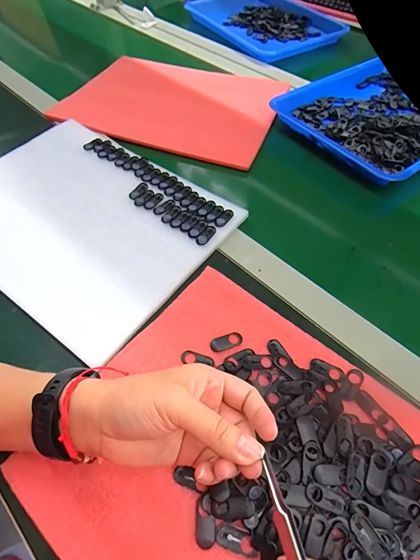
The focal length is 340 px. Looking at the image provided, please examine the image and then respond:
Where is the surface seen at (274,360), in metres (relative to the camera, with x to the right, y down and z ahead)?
(0.060, 0.076, 0.318)

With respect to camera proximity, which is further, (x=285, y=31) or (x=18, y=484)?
(x=285, y=31)

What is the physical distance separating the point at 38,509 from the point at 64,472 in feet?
0.092

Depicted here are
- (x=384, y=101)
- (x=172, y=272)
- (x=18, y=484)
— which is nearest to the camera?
(x=18, y=484)

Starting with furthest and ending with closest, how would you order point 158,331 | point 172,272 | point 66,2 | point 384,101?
point 66,2 → point 384,101 → point 172,272 → point 158,331

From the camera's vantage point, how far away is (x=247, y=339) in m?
0.332

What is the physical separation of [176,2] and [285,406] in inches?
49.57

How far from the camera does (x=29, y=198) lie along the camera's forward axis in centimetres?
44.4

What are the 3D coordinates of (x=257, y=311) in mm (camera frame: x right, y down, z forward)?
(49, 33, 351)

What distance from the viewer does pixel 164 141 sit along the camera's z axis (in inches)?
21.82

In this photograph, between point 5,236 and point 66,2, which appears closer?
point 5,236

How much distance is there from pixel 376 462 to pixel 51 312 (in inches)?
12.75

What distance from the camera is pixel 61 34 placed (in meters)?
1.044

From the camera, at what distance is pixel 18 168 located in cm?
47.1

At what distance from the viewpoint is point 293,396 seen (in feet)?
0.959

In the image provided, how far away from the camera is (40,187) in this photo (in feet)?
1.499

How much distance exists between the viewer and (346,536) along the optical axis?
23.9 cm

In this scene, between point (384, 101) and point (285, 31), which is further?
point (285, 31)

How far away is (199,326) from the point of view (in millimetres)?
341

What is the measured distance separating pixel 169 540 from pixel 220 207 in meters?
0.340

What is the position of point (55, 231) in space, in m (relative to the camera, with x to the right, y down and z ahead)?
(-0.189, -0.059, 0.412)

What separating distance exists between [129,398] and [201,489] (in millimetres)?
110

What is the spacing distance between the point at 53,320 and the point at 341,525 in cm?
30.4
